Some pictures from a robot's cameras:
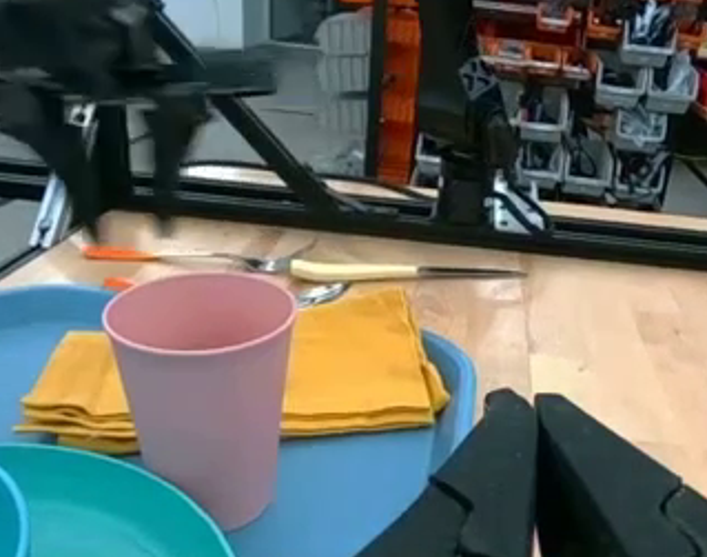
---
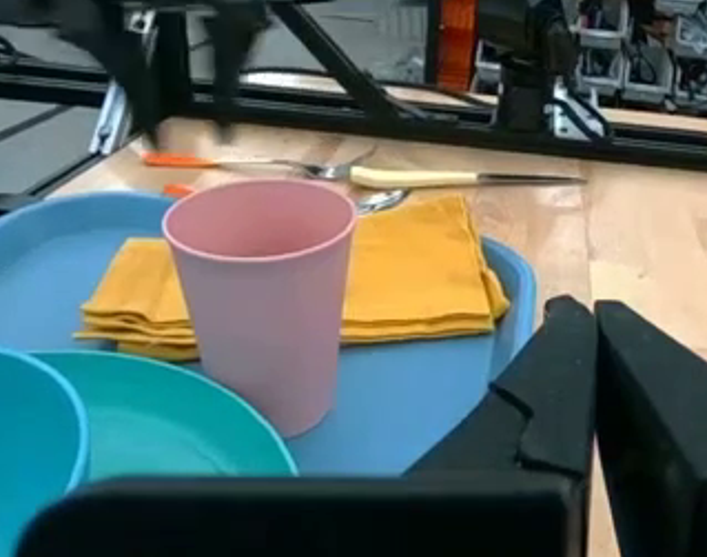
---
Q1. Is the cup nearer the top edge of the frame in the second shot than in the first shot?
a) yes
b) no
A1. a) yes

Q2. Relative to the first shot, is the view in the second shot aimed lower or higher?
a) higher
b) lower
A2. b) lower

